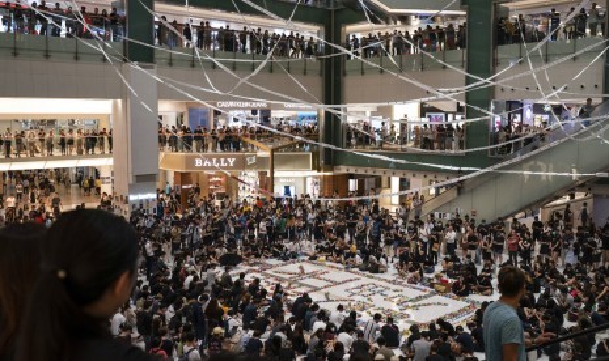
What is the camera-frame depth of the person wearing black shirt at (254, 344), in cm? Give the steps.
Edge pixels: (256, 330), (256, 356)
True size parallel to the image plane ~ 37.1 cm
Size in the image = 356 - 330 = 26 px
Focal length ~ 650 px
Distance from the camera = focal length * true size / size in the image = 650 * 37.1 / 26 = 927.5 cm
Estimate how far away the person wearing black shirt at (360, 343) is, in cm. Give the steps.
Edge pixels: (360, 330), (360, 356)
True size parallel to the image plane ~ 36.2 cm
Size in the image = 356 - 330 = 26 px
Distance from the camera = focal length * true size / size in the image = 650 * 36.2 / 26 = 905.0 cm
